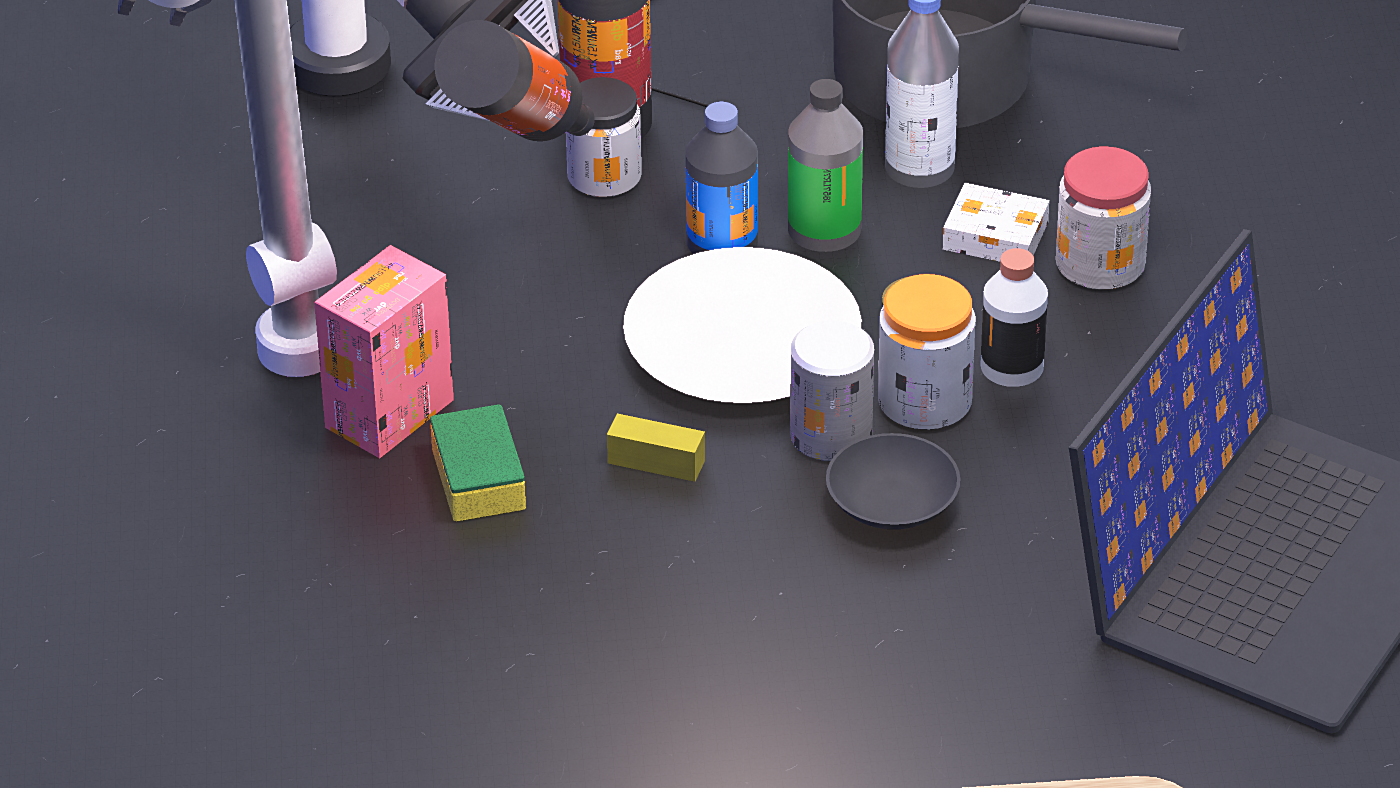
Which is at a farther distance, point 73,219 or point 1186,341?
point 73,219

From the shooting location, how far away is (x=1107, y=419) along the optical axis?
3751 millimetres

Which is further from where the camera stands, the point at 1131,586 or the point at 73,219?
the point at 73,219

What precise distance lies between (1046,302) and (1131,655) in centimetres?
38.0

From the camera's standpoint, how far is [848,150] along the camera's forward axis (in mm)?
4160

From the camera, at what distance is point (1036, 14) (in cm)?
431.7

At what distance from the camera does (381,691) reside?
12.478ft

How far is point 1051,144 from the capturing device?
171.29 inches

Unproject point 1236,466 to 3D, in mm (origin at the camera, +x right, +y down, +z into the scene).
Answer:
(477, 64, 3986)

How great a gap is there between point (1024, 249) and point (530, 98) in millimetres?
571

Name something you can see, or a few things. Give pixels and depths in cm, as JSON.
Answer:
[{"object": "jar", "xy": [926, 352], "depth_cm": 397.5}, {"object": "laptop", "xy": [1237, 519], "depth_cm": 393.3}]

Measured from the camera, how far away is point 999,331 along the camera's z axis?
4.048 m

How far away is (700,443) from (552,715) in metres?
0.331

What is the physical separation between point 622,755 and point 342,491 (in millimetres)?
413

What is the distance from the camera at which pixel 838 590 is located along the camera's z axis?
3890 mm

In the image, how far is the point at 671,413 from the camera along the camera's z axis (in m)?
4.064

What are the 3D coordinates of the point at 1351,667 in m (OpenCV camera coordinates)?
(0.552, 0.232, 3.797)
